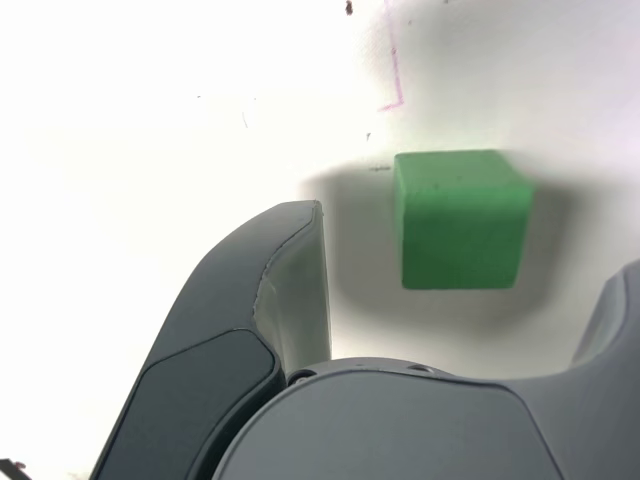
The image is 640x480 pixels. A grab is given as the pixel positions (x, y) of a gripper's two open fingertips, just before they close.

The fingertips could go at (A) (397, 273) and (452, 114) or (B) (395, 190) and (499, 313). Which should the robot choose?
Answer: A

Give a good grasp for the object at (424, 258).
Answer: [[347, 164], [544, 235]]

